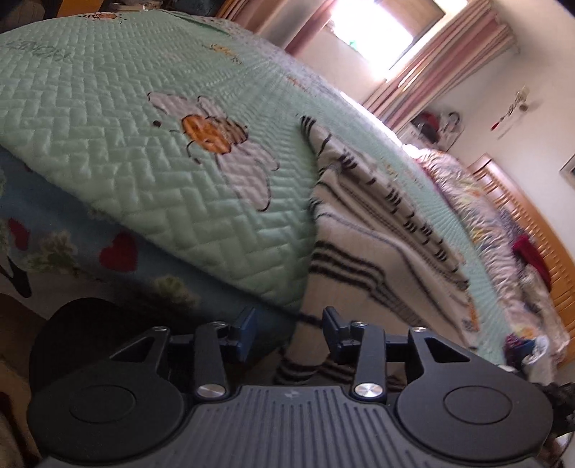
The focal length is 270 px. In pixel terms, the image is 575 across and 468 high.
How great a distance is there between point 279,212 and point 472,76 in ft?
10.504

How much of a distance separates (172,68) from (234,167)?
0.240 metres

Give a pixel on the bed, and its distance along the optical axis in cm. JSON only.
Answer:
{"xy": [108, 119], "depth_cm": 17.0}

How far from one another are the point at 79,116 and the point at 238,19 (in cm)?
238.5

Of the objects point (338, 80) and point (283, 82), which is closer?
point (283, 82)

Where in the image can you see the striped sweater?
(377, 230)

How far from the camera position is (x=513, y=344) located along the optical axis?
535 mm

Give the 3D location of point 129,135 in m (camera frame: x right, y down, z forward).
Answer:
(-0.130, -0.093, 0.175)

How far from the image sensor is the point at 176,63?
33.3 cm

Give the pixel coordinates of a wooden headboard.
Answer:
[532, 216]

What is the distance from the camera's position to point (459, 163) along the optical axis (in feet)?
5.383

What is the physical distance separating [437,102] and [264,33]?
1.886 meters

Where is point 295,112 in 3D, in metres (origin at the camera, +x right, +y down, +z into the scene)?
(0.010, -0.284, 0.508)

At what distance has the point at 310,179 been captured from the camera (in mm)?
333

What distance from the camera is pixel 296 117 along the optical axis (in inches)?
18.94

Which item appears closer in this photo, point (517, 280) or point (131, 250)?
point (131, 250)

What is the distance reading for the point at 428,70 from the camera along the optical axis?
6.529ft

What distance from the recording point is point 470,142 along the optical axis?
6.941ft

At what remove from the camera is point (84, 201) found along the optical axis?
0.132m

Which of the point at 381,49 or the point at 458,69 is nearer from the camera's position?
the point at 458,69
